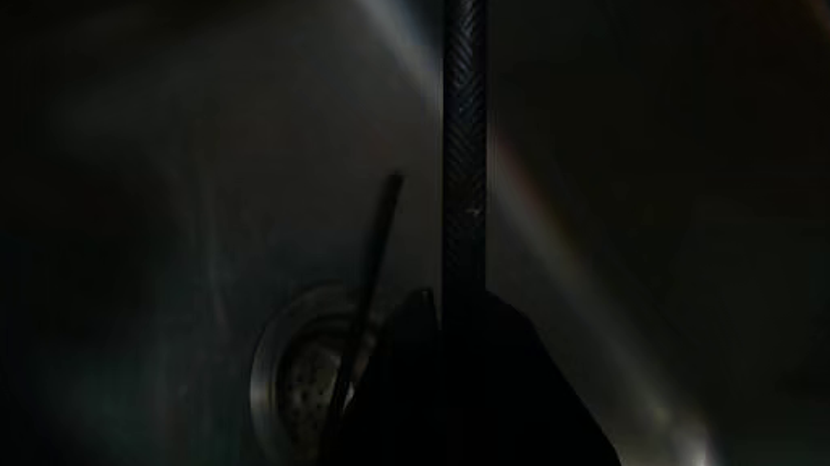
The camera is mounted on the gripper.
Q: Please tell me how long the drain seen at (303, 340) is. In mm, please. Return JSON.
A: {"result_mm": 78}
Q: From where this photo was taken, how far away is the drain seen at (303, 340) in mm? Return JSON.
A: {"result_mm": 301}
